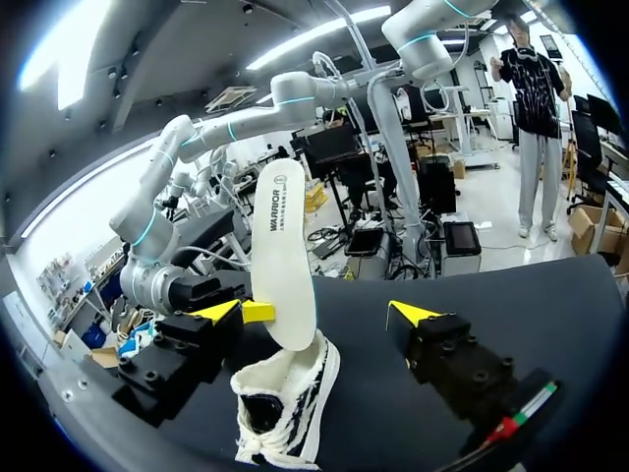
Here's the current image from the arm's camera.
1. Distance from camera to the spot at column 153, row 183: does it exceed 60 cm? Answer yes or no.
No.
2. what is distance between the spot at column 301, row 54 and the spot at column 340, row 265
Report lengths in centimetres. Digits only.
468.7
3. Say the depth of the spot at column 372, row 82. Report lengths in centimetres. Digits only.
67.2
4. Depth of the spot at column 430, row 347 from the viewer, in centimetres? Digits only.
5.8
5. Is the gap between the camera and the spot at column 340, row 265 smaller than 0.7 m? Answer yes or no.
No.
